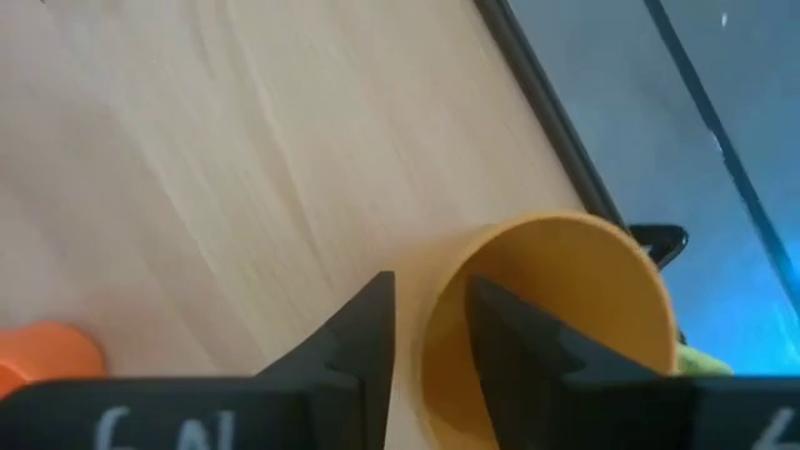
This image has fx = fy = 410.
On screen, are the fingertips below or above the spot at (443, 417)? Above
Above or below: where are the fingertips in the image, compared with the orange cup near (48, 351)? Above
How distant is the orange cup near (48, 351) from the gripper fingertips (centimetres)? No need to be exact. Approx. 29 cm
